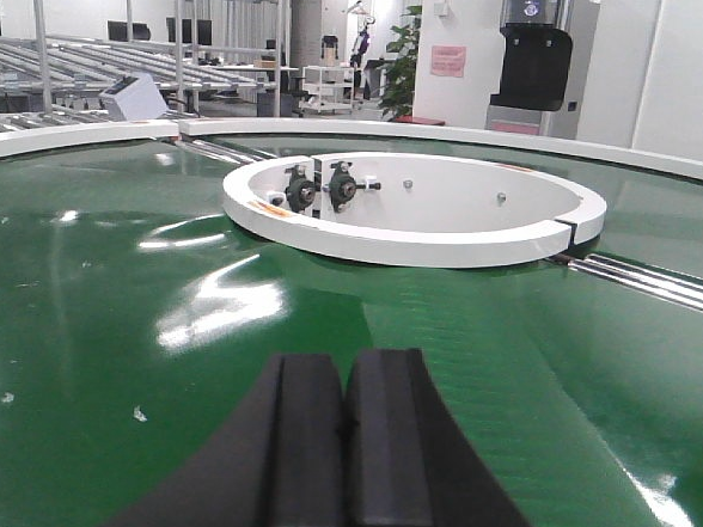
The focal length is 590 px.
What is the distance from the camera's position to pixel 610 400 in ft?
1.50

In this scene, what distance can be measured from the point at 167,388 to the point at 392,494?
14.90 inches

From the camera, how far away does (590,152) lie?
1523 millimetres

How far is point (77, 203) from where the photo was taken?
33.59 inches

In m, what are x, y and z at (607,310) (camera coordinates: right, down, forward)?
(0.269, 0.048, 0.622)

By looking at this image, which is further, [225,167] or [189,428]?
[225,167]

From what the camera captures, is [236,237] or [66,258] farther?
[236,237]

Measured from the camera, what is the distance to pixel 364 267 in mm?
684

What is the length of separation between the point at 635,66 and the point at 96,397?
3.50 meters

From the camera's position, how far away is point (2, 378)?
426 millimetres

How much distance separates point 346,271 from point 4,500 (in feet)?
1.35

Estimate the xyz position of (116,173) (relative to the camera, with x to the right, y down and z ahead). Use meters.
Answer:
(-0.421, -0.162, 1.051)

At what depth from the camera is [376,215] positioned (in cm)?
122.1

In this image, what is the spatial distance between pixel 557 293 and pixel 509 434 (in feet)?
0.93

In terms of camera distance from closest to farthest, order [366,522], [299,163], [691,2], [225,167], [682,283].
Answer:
[366,522] < [682,283] < [299,163] < [225,167] < [691,2]

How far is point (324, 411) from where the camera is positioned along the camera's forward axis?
0.338 ft

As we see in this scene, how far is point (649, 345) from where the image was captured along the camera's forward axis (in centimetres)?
54.8

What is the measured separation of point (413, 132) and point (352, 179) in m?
0.60

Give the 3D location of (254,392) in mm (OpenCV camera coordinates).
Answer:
(-18, 24, 109)

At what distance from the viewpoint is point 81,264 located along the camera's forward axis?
639 millimetres

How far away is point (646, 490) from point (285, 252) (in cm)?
46.1

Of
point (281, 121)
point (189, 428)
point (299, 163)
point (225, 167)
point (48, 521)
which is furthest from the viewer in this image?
point (281, 121)
